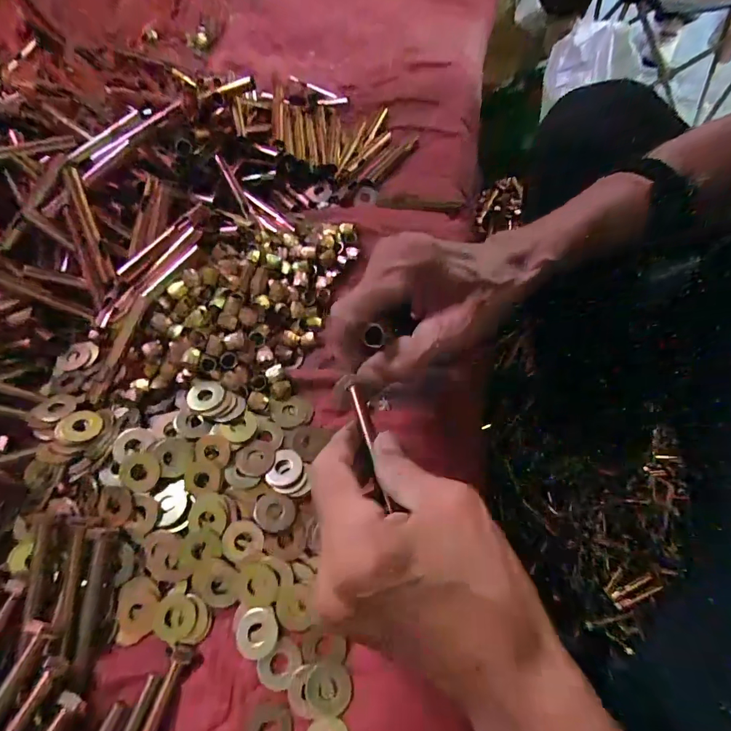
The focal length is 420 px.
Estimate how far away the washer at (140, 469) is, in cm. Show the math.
Endpoints: (118, 472), (161, 472)
Physical size ≈ 2.8 cm
Size in pixels = 161 − 118 = 43 px
Depth = focal length × physical size ÷ size in pixels = 420 × 2.8 ÷ 43 = 27.3 cm
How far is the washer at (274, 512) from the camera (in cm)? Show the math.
Endpoints: (253, 512), (296, 512)
Physical size ≈ 2.7 cm
Size in pixels = 296 − 253 = 43 px
Depth = focal length × physical size ÷ size in pixels = 420 × 2.7 ÷ 43 = 26.4 cm
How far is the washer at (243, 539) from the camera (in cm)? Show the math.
Endpoints: (241, 520), (241, 561)
Physical size ≈ 2.5 cm
Size in pixels = 561 − 520 = 41 px
Depth = focal length × physical size ÷ size in pixels = 420 × 2.5 ÷ 41 = 25.6 cm
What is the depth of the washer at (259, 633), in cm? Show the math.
Endpoints: (257, 606), (257, 661)
Physical size ≈ 3.1 cm
Size in pixels = 661 − 606 = 55 px
Depth = focal length × physical size ÷ size in pixels = 420 × 3.1 ÷ 55 = 23.7 cm
